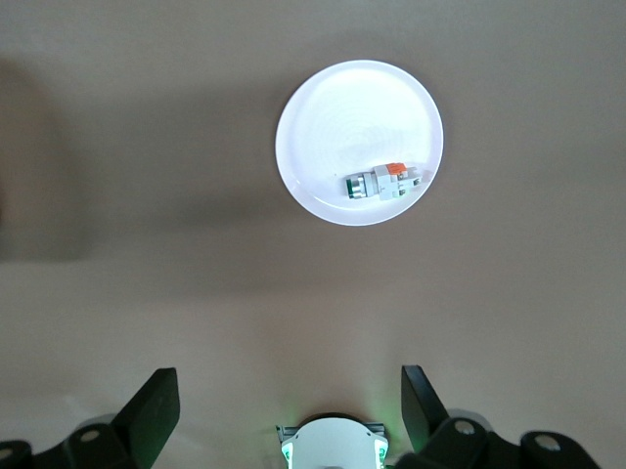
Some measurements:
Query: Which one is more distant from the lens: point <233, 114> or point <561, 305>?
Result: point <561, 305>
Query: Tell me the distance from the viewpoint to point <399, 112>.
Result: approx. 41.2cm
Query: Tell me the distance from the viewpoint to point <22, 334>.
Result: approx. 58.0cm
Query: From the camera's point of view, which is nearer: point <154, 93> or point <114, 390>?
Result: point <154, 93>
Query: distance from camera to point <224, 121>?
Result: approx. 42.6cm
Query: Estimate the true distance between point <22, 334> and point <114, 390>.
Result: approx. 16.6cm
